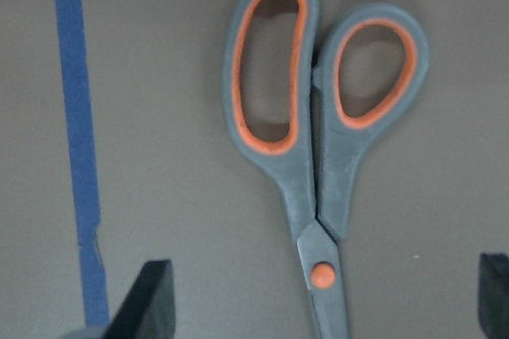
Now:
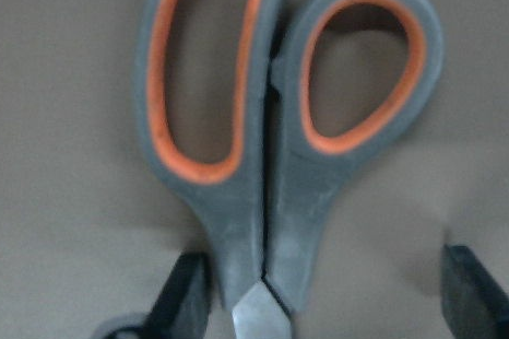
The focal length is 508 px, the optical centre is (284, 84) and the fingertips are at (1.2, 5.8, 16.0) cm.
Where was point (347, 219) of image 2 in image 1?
[372, 173]
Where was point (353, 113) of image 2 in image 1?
[370, 99]
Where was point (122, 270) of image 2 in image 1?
[217, 220]
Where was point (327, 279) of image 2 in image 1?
[360, 215]
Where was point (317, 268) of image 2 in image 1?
[353, 208]
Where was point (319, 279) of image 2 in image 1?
[355, 216]
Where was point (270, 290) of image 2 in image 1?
[321, 225]
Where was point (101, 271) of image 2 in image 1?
[202, 222]
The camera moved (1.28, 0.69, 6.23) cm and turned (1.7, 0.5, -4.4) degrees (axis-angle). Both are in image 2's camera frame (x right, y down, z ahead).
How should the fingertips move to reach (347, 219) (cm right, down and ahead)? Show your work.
Same point in image 1: (372, 173)
Lens distortion: small
Corrected for the turn = (372, 173) rotated by (-1.7, -0.5, 4.4) degrees = (360, 195)
Disparity in y = 195 - 219 = -24 px
Pixels from centre = 195 - 84 = 111 px
Depth = (focal length × move down - pixels from centre × move ahead) / disparity = (508 × 0.69 - 111 × 6.23) / (-24) = (350.52 - 691.53) / (-24) = -341.01 / (-24) = 14.2 cm
Right of the camera = (x - centre x) × depth / focal length = (347 - 284) × 14.2 / 508 = 1.8 cm
Down from the camera = (y - centre y) × depth / focal length = (219 - 84) × 14.2 / 508 = 3.8 cm
From the fingertips = (right, down, depth) - fingertips = (1.8, 3.8, 14.2) - (1.2, 5.8, 16.0) = (0.6, -2.0, -1.8) cm
Between the fingers? no
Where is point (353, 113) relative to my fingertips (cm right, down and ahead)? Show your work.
Same point in image 1: (370, 99)
Lens distortion: small
Corrected for the turn = (370, 99) rotated by (-1.7, -0.5, 4.4) degrees = (364, 120)
Disparity in x = 364 - 353 = 11 px
Pixels from centre = 364 - 284 = 80 px
Depth = (focal length × move right - pixels from centre × move ahead) / disparity = (508 × 1.28 - 80 × 6.23) / 11 = (650.24 - 498.4) / 11 = 151.84 / 11 = 13.8 cm
Right of the camera = (x - centre x) × depth / focal length = (353 - 284) × 13.8 / 508 = 1.9 cm
Down from the camera = (y - centre y) × depth / focal length = (113 - 84) × 13.8 / 508 = 0.8 cm
From the fingertips = (right, down, depth) - fingertips = (1.9, 0.8, 13.8) - (1.2, 5.8, 16.0) = (0.7, -5.0, -2.2) cm
Between the fingers? no
